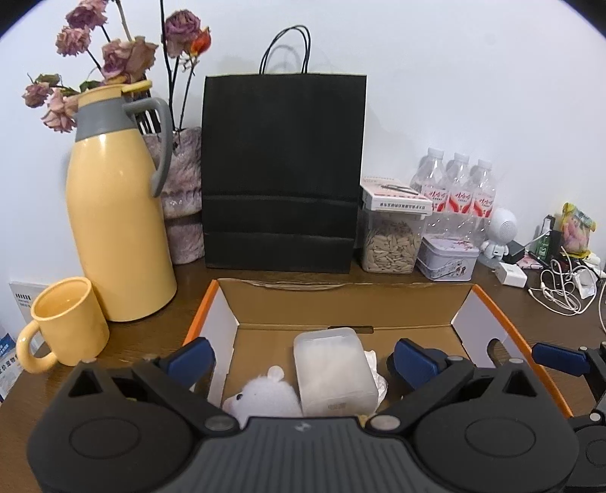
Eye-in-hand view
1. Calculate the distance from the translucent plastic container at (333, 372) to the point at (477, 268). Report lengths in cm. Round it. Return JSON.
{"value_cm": 47}
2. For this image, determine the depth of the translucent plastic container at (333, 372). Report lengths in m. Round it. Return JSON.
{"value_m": 0.23}
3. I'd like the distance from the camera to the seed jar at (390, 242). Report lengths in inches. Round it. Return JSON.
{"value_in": 18}
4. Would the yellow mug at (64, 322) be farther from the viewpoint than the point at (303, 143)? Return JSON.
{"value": false}
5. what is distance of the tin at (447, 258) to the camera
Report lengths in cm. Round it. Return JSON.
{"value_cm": 45}
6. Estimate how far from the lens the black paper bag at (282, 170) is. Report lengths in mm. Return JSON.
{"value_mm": 413}
